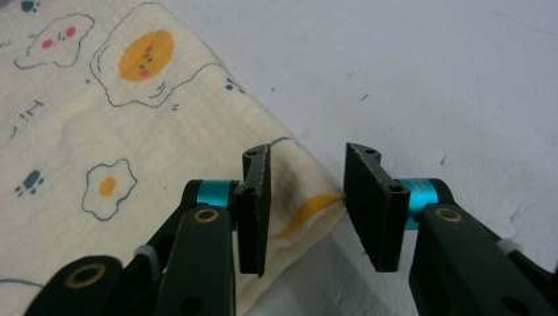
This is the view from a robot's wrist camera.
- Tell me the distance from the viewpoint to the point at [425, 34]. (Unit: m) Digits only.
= 0.137
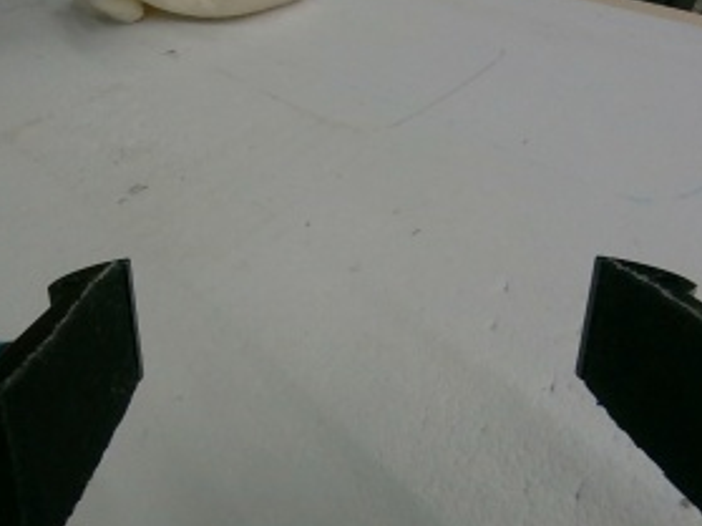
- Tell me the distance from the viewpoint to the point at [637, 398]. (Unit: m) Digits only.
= 0.090
